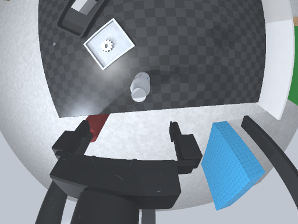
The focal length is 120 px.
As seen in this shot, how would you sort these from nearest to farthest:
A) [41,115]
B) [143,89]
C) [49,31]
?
[143,89] → [49,31] → [41,115]

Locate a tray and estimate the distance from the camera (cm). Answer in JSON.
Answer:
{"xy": [114, 36], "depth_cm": 29.5}

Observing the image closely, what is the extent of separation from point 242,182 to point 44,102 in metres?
2.318

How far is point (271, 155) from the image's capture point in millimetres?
707

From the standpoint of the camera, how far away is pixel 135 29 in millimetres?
290

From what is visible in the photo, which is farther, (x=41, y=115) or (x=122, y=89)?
(x=41, y=115)

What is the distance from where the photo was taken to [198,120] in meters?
1.274

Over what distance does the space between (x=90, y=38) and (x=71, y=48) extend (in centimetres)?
8.6

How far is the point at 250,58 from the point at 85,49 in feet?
1.947

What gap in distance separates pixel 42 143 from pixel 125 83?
232.1 cm

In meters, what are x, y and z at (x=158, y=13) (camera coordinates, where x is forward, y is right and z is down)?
(0.265, 0.028, -0.284)

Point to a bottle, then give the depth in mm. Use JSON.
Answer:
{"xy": [140, 91], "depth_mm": 233}

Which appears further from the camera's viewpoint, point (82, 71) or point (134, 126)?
point (134, 126)

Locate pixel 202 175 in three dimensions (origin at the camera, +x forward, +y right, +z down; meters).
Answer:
(1.857, 1.002, 1.175)

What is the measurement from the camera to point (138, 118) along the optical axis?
1257mm

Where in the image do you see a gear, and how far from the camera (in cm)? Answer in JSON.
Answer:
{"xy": [105, 44], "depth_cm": 29.5}

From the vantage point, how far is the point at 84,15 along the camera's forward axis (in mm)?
251

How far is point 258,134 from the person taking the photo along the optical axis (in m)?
0.958

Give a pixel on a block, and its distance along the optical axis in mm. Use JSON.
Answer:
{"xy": [84, 6], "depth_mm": 205}

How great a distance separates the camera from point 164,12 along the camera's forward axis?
0.861ft

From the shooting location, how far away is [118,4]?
246 millimetres
